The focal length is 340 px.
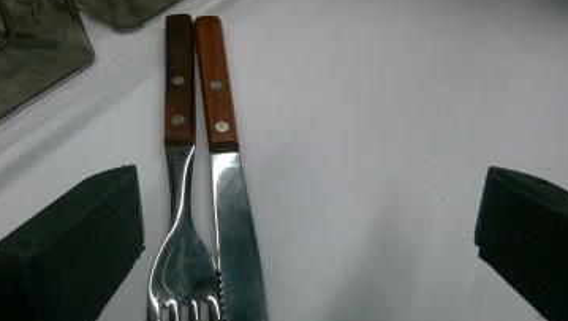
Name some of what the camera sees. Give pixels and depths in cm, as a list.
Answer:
- tabletop (418, 108): 18.5 cm

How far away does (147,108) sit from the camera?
168 mm

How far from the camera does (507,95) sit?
19.8 centimetres

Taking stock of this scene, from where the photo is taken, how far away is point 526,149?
174 mm

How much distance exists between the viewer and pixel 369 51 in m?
0.212

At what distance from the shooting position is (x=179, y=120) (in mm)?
152

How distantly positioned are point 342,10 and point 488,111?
11.7 cm

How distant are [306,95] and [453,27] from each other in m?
0.132

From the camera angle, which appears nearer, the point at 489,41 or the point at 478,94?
the point at 478,94

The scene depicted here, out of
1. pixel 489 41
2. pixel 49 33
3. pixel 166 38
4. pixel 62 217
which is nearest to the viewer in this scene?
pixel 62 217

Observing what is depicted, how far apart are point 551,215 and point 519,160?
12.0 centimetres

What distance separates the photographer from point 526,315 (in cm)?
12.4

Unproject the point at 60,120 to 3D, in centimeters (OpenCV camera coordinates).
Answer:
(-10.5, -1.9, 15.8)

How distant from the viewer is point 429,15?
0.245 m

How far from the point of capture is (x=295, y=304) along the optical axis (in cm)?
11.9

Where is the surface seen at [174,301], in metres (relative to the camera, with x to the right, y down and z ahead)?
(-0.037, 0.047, 0.115)

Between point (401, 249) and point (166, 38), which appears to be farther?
point (166, 38)

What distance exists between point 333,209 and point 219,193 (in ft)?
0.155
